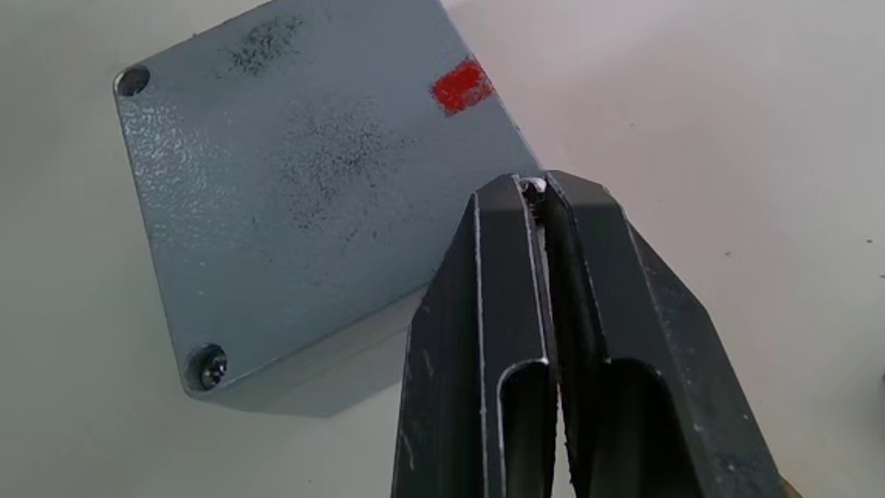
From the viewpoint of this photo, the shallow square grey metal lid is 115 mm away.
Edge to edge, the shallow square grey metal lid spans 70 mm.
